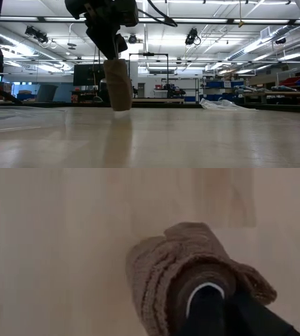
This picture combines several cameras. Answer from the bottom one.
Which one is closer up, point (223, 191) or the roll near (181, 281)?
The roll near (181, 281)
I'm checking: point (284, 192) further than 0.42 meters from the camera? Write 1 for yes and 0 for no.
0
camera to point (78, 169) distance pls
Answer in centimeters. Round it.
21 centimeters
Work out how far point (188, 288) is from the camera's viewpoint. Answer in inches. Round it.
4 inches
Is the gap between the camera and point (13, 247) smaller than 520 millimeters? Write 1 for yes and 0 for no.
1
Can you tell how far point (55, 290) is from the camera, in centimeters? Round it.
21 centimeters
